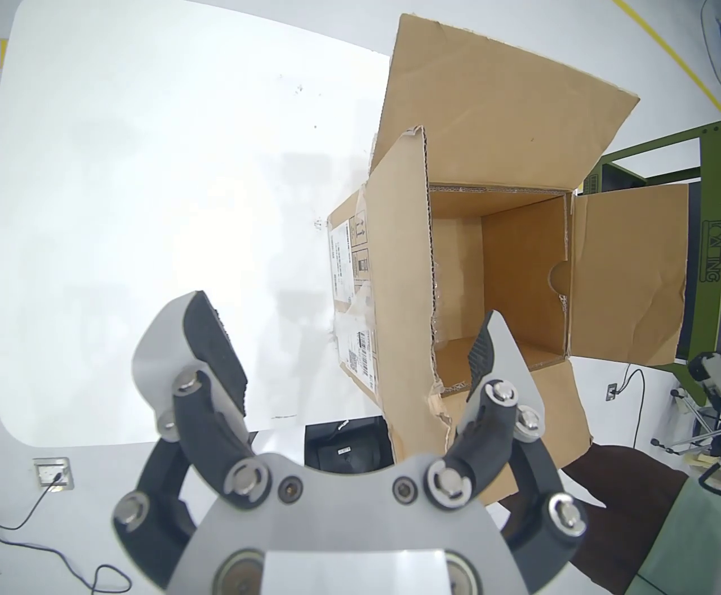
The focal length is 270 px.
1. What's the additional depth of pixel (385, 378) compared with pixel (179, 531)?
170 millimeters
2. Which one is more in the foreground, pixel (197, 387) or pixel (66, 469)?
pixel (197, 387)
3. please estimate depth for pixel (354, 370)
348 millimeters
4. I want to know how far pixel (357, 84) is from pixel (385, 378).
439 millimeters
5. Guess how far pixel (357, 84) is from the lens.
405 millimeters
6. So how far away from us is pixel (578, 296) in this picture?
366 millimeters
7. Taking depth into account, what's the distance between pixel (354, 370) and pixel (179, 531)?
287 millimeters
